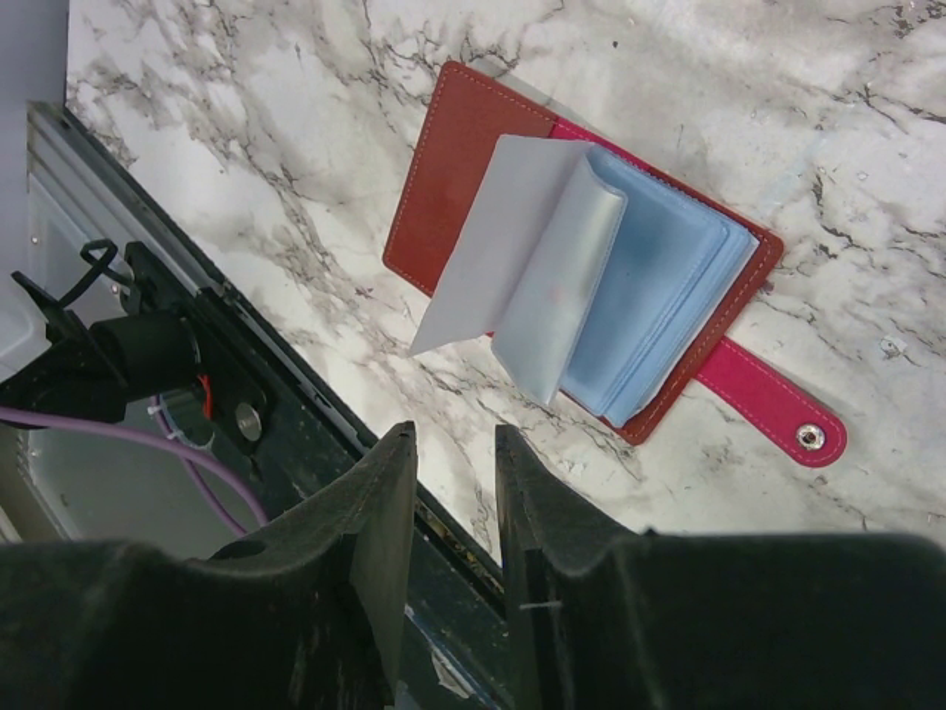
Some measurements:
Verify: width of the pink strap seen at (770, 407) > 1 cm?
yes
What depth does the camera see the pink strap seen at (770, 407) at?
0.22 m
